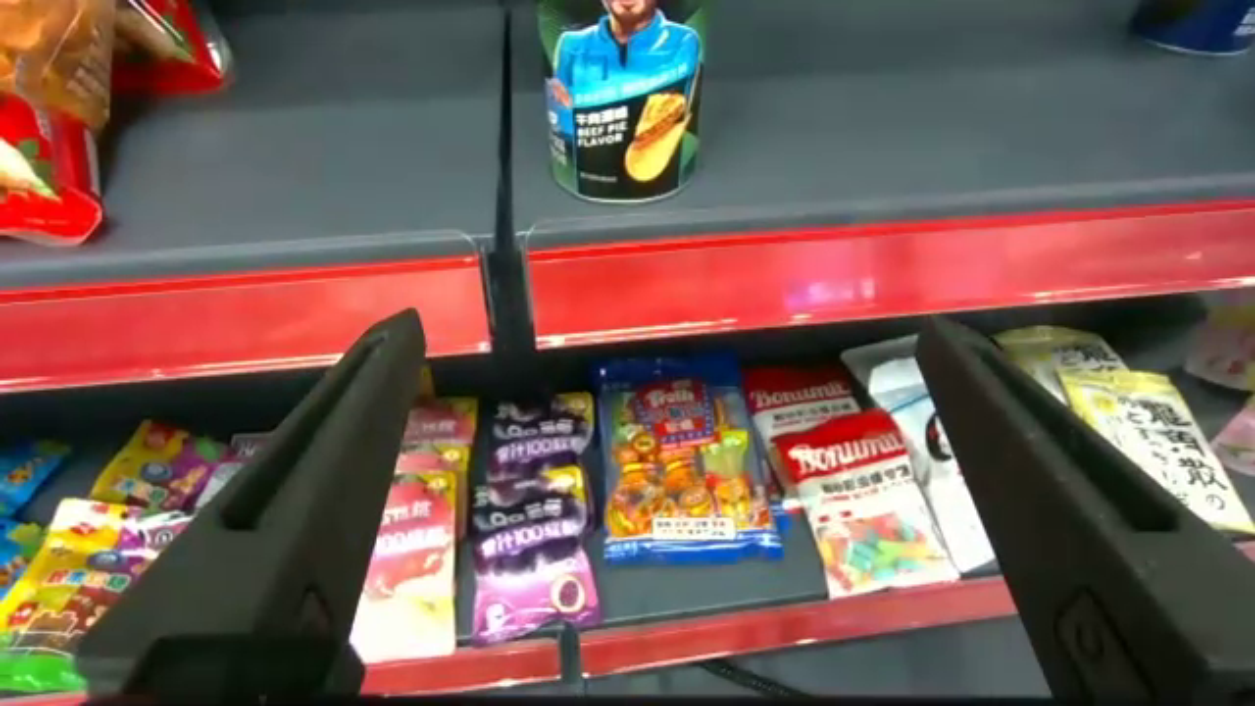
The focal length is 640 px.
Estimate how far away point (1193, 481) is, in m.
0.64
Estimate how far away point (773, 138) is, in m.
0.30
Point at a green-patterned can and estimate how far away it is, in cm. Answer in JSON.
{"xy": [624, 46], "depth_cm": 21.8}
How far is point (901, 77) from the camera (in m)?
0.36
